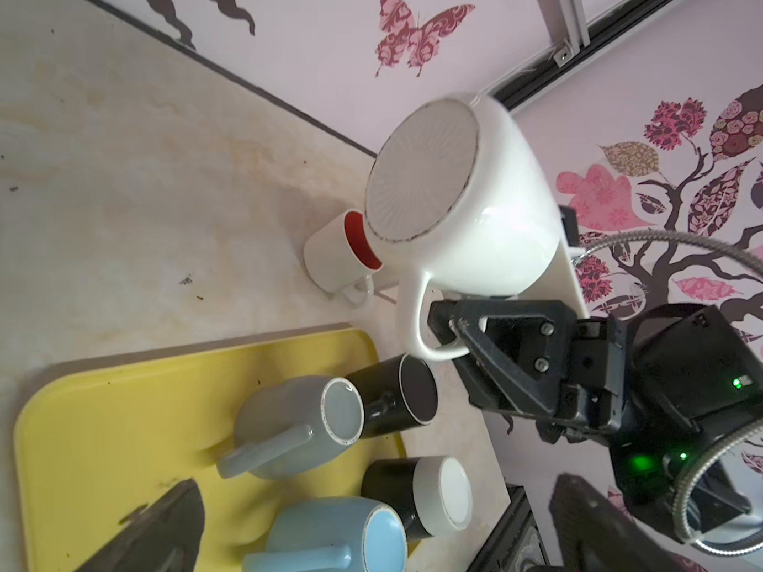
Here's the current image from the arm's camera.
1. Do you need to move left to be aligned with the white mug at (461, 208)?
No.
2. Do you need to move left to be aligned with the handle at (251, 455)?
Yes.
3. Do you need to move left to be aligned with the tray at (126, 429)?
Yes.
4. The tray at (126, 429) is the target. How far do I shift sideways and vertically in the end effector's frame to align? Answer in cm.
Left 18.6 centimetres; down 12.1 centimetres.
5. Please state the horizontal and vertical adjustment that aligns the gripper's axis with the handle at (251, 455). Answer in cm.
Left 9.6 centimetres; down 14.8 centimetres.
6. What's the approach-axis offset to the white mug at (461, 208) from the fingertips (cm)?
10.2 centimetres.
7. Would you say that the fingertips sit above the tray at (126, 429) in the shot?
No.
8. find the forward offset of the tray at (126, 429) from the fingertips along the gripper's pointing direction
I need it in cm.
14.1 centimetres.
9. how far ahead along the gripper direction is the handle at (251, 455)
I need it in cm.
14.2 centimetres.
